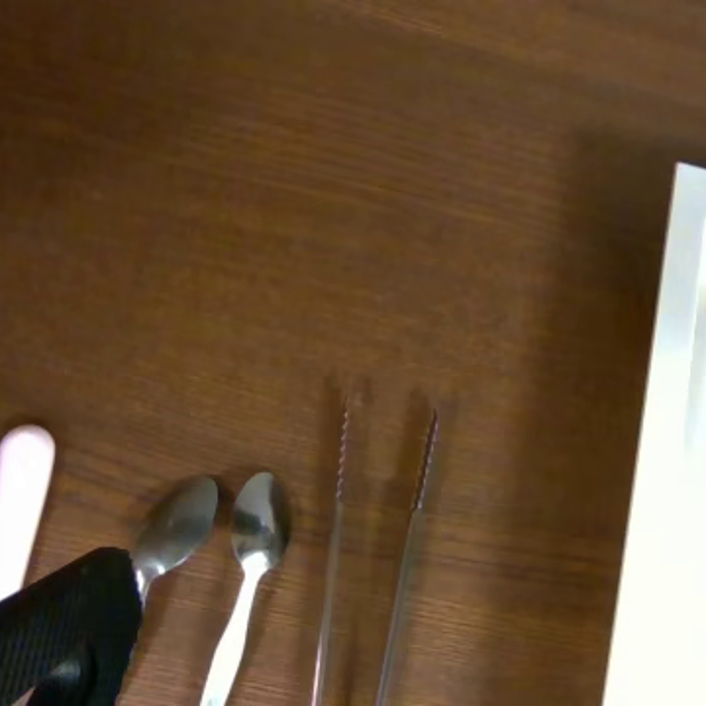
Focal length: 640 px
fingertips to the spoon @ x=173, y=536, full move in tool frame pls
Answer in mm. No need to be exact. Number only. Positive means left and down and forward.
+113, +113, +134
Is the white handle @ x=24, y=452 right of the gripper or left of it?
left
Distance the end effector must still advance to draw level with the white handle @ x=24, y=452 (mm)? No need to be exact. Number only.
154
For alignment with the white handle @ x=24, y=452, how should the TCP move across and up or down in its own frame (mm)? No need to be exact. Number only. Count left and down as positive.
+180, +85
